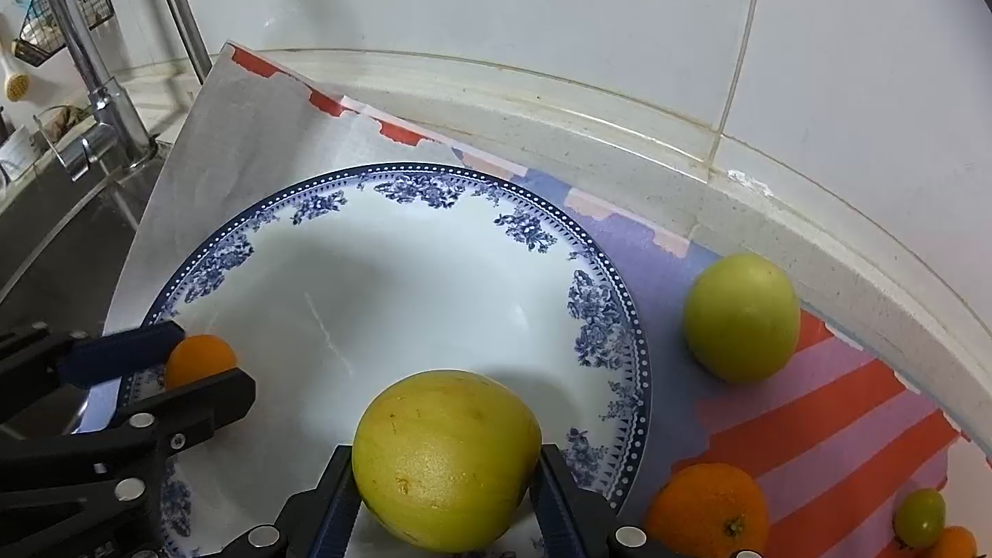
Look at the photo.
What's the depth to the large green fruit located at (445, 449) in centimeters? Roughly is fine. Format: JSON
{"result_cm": 9}
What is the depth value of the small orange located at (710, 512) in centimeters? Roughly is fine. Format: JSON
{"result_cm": 9}
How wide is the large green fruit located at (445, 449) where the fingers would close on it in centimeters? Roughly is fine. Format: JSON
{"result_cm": 4}
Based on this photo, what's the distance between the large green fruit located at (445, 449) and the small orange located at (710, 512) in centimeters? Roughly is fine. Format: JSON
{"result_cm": 7}
